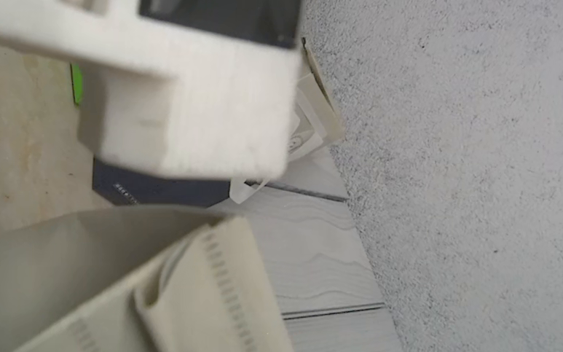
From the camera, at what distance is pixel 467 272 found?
0.60 m

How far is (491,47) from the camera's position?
61.6 cm

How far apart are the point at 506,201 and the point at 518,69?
0.14 metres

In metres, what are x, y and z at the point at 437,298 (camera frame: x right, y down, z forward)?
(0.162, 0.120, 0.606)

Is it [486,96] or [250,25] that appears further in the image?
[486,96]

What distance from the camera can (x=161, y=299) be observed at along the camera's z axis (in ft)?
0.29

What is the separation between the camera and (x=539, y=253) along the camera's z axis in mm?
589

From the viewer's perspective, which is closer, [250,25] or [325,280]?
[250,25]

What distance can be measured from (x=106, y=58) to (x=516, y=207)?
60.1cm

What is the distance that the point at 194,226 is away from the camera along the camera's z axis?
0.10 metres

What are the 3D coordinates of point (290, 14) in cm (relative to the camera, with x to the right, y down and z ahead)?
(0.1, -2.4, 7.8)

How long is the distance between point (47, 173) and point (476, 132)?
0.47m

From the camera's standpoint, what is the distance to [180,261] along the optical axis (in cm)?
9.3

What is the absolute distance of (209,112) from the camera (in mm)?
72

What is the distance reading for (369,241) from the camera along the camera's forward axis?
625mm

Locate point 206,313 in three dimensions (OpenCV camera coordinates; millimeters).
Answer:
(-15, 23, 95)

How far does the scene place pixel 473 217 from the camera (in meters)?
0.61

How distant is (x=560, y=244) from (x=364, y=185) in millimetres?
197

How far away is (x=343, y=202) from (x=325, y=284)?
92mm

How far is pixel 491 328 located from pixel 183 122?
58.9cm
